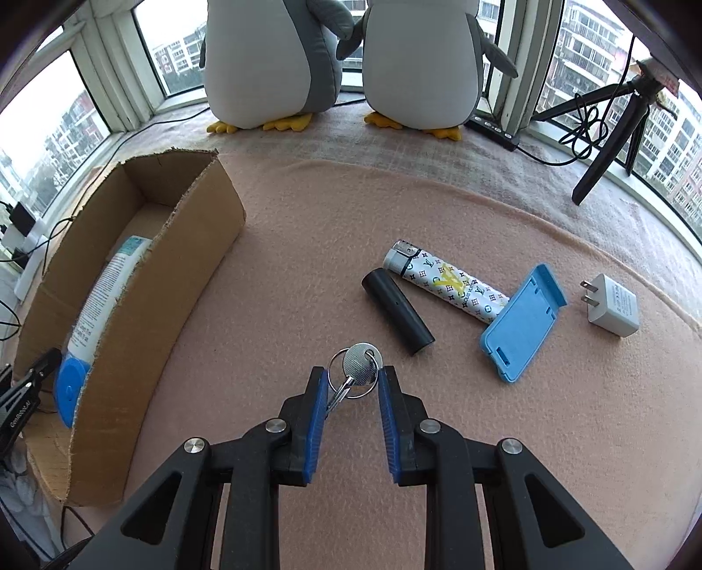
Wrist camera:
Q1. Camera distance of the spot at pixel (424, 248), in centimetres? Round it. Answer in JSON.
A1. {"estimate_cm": 18}

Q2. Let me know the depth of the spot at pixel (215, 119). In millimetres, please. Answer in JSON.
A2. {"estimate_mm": 300}

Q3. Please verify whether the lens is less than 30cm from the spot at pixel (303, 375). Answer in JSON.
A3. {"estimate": true}

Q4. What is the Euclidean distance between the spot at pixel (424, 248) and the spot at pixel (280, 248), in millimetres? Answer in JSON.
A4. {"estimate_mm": 99}

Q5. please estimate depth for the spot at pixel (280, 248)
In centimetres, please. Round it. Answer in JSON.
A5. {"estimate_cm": 18}

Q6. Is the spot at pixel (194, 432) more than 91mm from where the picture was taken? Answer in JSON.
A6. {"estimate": true}

